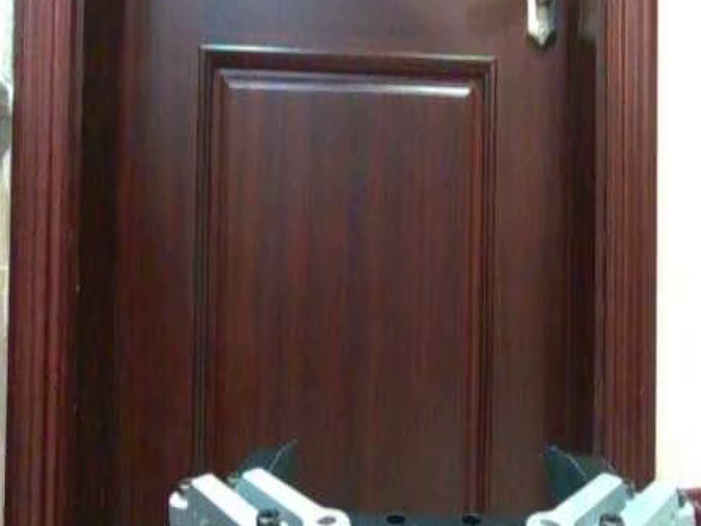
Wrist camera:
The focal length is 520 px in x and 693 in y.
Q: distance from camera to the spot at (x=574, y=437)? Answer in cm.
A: It's 70.7 cm away.
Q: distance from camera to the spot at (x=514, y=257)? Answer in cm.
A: It's 76.7 cm away.
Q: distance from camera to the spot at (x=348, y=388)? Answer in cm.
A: It's 76.9 cm away.
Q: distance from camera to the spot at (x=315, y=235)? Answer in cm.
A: It's 78.2 cm away.
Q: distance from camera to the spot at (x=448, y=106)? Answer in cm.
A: It's 78.5 cm away.
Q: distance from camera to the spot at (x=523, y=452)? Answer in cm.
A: It's 75.1 cm away.
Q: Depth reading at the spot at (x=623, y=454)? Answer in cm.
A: Depth: 62.7 cm.
